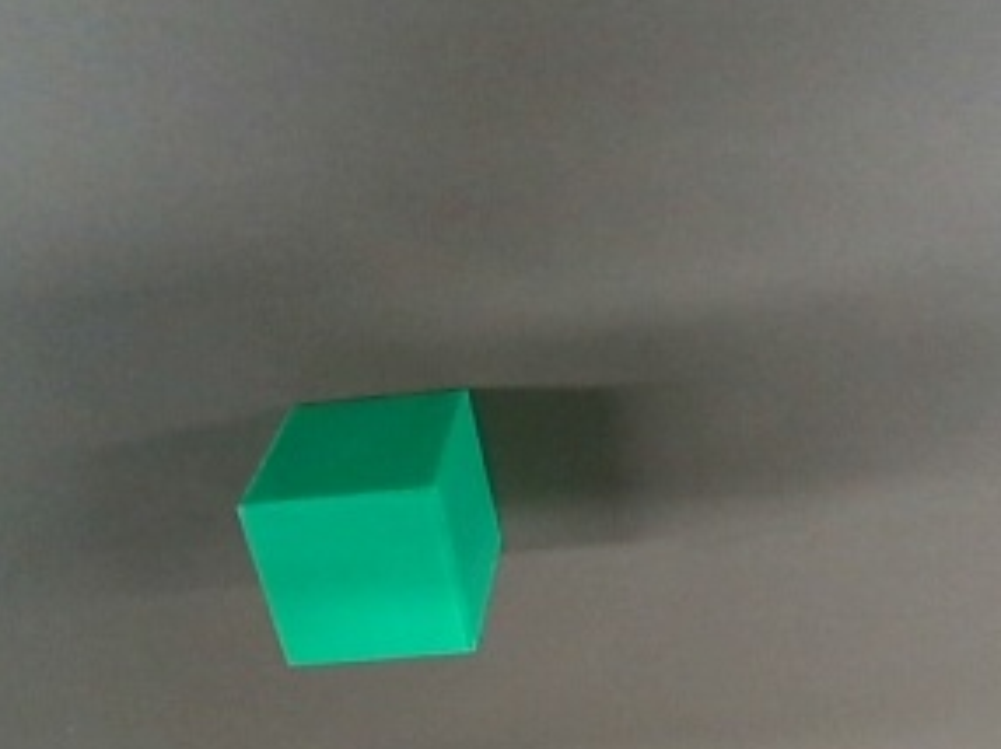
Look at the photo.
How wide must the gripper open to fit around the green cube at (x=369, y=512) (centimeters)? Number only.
4.7
